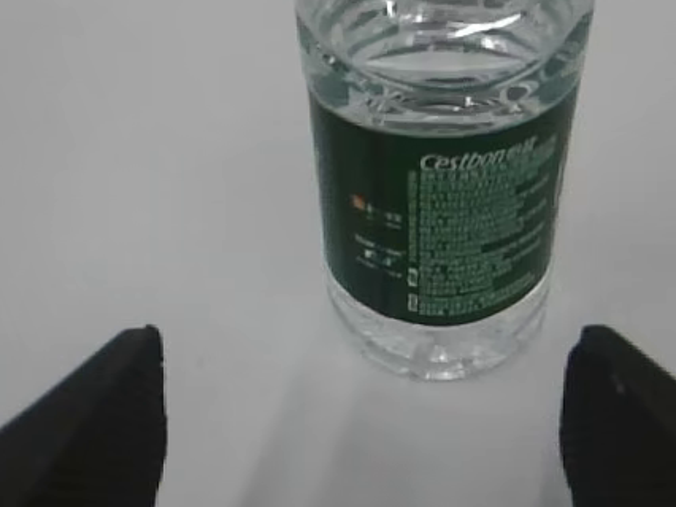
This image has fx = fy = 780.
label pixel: <445, 204>
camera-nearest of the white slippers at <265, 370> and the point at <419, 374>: no white slippers in this image
